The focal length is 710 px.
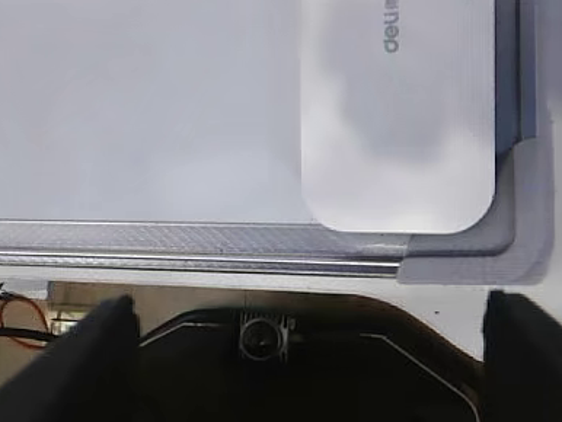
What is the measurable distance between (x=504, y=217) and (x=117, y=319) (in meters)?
0.16

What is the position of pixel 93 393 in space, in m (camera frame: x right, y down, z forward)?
(-0.025, 0.025, 0.100)

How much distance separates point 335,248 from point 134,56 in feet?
0.38

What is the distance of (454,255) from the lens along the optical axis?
23.9 cm

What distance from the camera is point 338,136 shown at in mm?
230

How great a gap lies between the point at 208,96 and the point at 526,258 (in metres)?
0.13

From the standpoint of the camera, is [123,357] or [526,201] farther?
[526,201]

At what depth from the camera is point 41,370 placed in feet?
0.31

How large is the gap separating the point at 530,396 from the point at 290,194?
0.17 meters

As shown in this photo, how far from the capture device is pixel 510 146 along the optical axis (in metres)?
0.24

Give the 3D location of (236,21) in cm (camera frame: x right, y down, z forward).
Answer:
(-1.7, -7.4, 27.9)

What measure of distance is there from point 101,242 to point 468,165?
0.484 feet

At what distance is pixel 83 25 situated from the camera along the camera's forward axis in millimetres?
300

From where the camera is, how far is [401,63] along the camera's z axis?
0.22 meters

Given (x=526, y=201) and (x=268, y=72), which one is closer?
(x=526, y=201)

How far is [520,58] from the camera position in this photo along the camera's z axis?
241 millimetres

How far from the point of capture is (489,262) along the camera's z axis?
9.20 inches

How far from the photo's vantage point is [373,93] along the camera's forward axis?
0.737 ft

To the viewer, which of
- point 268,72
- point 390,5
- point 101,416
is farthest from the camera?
point 268,72

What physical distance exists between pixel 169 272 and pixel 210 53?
0.09 metres

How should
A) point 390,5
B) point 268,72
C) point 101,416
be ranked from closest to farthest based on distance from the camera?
point 101,416 < point 390,5 < point 268,72

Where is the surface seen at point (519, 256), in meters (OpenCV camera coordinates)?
(0.078, 0.015, 0.231)

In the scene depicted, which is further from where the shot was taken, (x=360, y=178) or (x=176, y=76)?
(x=176, y=76)
